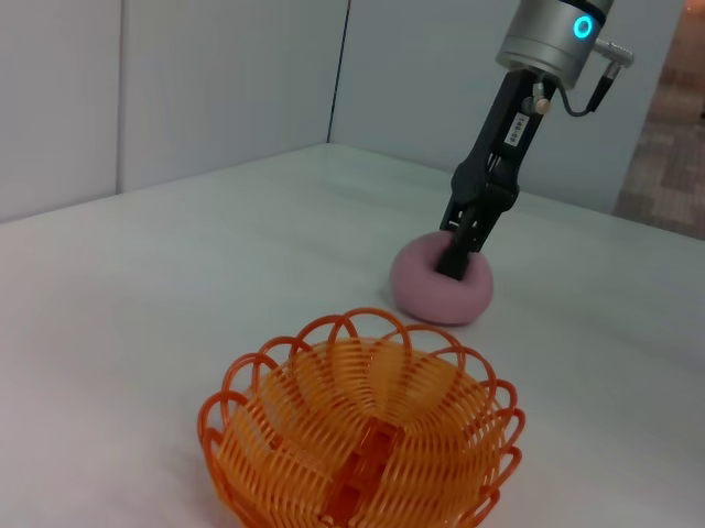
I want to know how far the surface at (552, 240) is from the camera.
around 63.9 cm
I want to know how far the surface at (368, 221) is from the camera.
around 61.1 cm
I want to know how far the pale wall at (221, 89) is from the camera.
around 65.5 cm
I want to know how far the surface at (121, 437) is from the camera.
around 29.7 cm
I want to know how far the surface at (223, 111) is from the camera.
around 66.7 cm
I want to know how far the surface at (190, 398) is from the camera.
around 33.0 cm
